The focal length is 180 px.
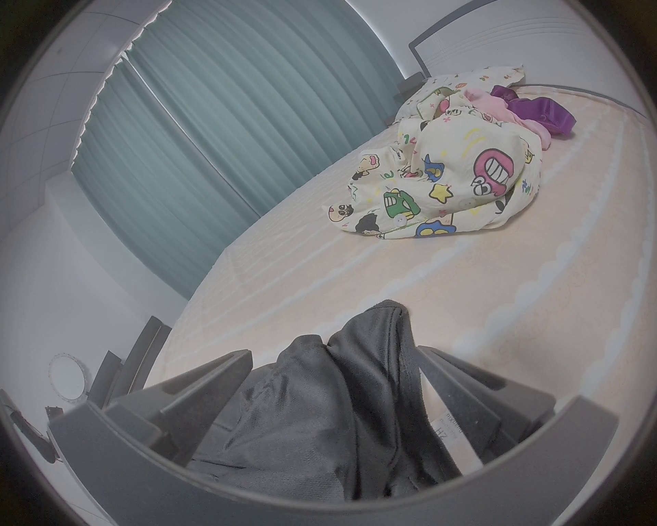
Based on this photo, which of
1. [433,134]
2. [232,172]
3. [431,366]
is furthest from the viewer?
[232,172]

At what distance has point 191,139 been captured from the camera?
41.43 inches

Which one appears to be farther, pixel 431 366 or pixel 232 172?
pixel 232 172

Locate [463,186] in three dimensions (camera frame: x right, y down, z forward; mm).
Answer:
(120, -67, 126)

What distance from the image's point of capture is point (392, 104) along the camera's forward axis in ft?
3.654

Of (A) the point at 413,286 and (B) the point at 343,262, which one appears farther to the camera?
(B) the point at 343,262

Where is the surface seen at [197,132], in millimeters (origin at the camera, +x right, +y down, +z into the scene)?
(-1067, -1068, 1034)

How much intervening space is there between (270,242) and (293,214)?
147 mm

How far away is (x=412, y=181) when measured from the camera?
6.62 inches

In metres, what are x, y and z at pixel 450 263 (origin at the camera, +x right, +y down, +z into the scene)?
(0.111, 0.000, 0.141)

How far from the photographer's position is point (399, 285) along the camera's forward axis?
0.530 feet

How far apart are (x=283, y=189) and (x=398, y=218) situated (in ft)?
4.637

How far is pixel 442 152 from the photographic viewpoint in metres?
0.135

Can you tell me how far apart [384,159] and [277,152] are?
1.342 m

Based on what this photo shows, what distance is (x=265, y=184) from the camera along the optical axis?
1370mm

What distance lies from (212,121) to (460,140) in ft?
5.604

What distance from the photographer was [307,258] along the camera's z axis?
31.2 centimetres

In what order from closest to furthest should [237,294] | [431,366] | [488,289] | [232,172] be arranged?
[431,366] → [488,289] → [237,294] → [232,172]

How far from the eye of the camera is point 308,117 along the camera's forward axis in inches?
43.82

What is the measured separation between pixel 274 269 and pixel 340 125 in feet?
4.472

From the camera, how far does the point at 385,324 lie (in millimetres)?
121

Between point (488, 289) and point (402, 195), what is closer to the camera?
point (488, 289)

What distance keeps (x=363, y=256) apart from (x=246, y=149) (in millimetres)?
1493
